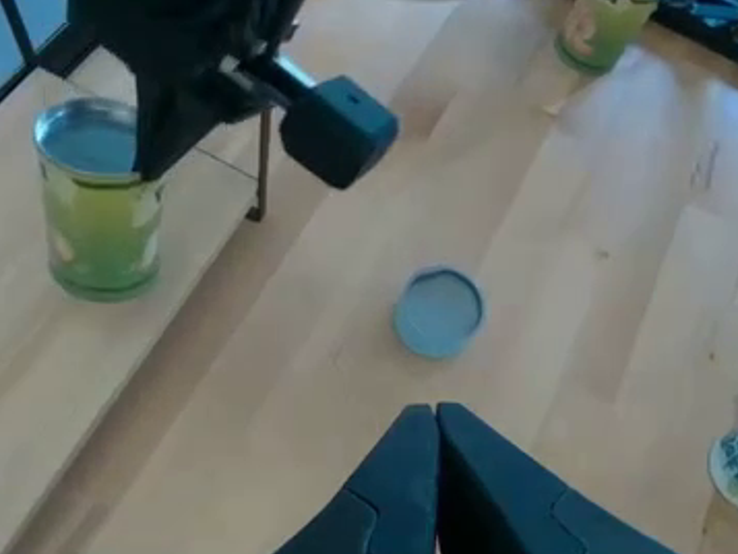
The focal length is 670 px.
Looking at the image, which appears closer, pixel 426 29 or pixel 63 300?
pixel 63 300

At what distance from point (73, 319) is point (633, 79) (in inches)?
22.64

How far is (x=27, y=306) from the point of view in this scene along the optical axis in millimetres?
435

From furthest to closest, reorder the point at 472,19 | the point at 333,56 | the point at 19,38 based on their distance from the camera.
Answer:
the point at 472,19
the point at 333,56
the point at 19,38

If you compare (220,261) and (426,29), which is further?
(426,29)

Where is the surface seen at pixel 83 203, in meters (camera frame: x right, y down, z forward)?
(-0.157, -0.040, 0.369)

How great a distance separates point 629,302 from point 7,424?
0.478 meters

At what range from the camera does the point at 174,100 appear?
326mm

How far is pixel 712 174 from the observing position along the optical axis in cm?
65.1

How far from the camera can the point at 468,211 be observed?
0.583 metres

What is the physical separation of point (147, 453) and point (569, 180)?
0.428m

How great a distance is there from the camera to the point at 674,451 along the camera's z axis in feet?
1.690

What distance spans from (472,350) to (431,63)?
0.957 ft

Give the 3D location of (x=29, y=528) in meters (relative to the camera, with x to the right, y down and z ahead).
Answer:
(-0.218, 0.161, 0.416)

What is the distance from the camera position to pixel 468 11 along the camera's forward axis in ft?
2.273

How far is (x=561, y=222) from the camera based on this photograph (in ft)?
1.952

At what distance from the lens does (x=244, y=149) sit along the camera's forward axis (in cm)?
57.1
